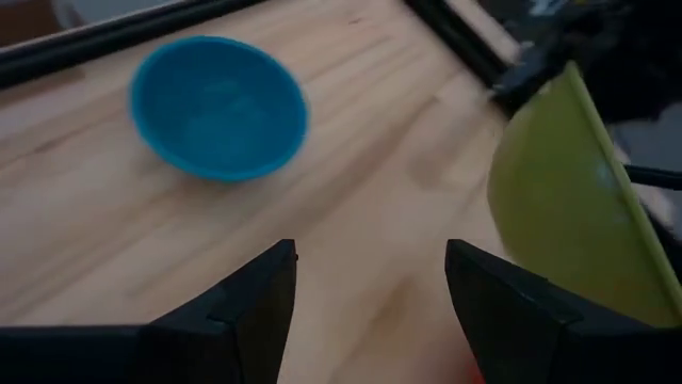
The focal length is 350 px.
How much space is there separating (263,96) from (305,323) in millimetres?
232

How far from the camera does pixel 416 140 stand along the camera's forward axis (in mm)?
483

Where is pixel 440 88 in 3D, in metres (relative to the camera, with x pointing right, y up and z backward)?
(0.156, 0.173, -0.553)

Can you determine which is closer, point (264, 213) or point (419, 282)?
point (264, 213)

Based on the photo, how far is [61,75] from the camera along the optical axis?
0.331 metres

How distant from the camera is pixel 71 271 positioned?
27.4 cm

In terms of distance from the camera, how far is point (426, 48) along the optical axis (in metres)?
0.583

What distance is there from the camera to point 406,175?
451 millimetres

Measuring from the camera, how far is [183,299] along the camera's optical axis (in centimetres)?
29.7

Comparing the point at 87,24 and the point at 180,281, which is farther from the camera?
the point at 87,24

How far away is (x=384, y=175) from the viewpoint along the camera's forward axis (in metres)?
0.436

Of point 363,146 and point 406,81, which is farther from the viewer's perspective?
point 406,81

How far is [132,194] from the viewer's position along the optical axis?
314 mm

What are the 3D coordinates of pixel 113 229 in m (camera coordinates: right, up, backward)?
(-0.200, -0.030, -0.297)

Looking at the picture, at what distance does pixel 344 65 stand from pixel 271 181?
21.9 cm

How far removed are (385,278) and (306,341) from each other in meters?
0.109

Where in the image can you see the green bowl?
[559,214]

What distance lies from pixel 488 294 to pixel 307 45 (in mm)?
464
